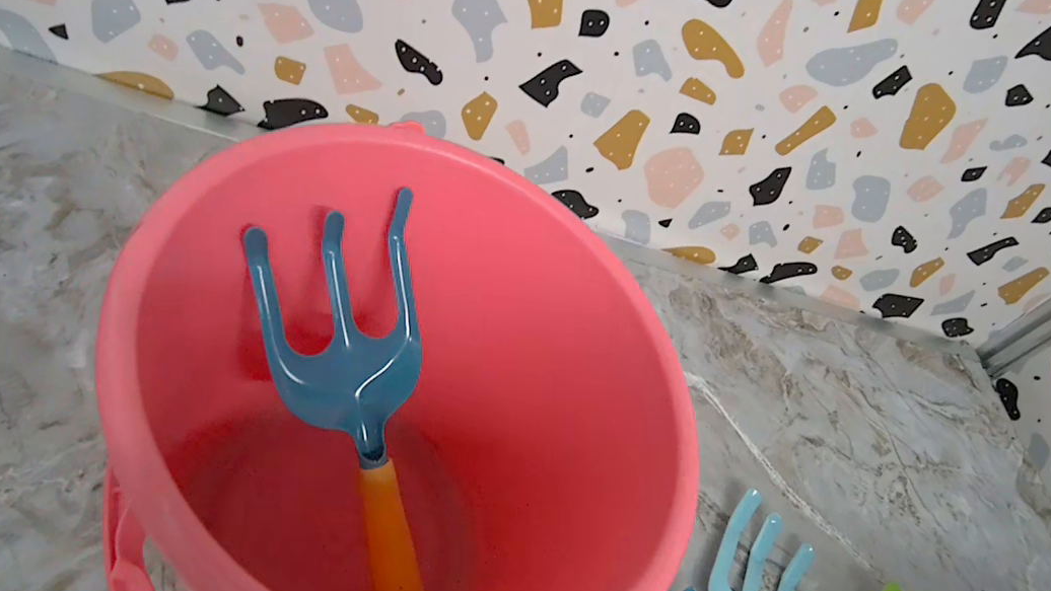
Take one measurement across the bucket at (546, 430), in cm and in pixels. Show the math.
Actual size: about 19.6 cm
Edge pixels: (109, 450), (696, 438)
Size in pixels = sqrt((696 - 109)^2 + (450 - 438)^2) = 587 px
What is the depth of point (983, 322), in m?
0.761
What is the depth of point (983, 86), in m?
0.532
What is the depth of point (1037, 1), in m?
0.483
